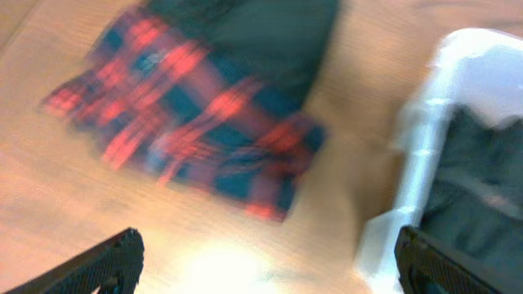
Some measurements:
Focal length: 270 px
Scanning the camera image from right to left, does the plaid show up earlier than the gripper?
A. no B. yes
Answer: A.
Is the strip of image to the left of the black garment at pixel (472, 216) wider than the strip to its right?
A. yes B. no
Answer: A.
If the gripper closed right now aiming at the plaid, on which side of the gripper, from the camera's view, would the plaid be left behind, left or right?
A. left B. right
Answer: A.
